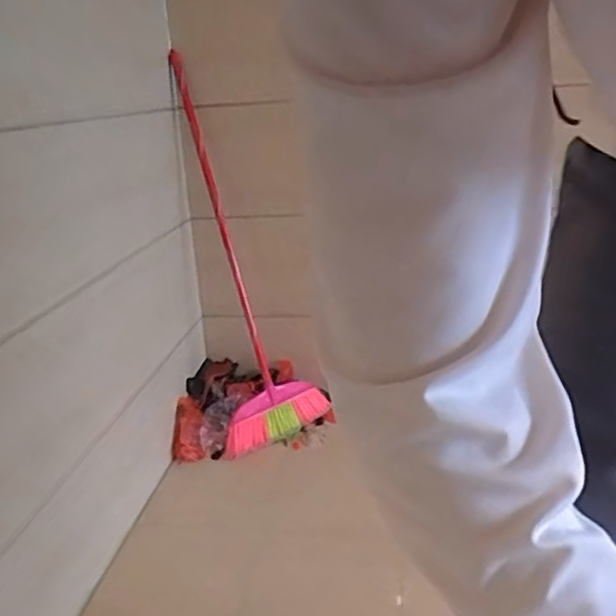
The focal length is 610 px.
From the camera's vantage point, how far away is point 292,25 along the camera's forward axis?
23.5 cm

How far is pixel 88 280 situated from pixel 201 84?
22.36 inches

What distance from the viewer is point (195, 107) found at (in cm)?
140.4

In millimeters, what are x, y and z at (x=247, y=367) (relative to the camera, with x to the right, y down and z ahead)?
(-167, 163, 1675)

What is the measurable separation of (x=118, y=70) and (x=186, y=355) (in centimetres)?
68.3

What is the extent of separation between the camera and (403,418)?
10.61 inches

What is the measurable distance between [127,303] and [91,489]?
0.381m

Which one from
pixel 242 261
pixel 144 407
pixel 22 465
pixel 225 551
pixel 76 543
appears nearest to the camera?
pixel 22 465

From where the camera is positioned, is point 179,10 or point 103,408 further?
point 179,10

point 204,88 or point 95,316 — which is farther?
point 204,88

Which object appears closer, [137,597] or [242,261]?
[137,597]

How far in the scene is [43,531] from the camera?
3.264 feet

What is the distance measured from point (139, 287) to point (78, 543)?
530 millimetres

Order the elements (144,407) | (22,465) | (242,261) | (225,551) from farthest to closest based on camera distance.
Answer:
(242,261), (144,407), (225,551), (22,465)

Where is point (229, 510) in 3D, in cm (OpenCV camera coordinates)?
(-17.0, 43.8, 131.5)

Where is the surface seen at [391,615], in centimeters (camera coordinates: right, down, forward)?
(14.0, 51.5, 102.1)

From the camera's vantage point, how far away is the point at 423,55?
0.705 ft

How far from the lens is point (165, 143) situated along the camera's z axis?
1.414 metres

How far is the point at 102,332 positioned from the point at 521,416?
1.041m

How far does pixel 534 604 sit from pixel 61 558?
987 millimetres

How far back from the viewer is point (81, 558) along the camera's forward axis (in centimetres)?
109.2

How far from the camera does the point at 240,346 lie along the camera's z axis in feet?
5.515

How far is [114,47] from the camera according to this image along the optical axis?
120.0 cm
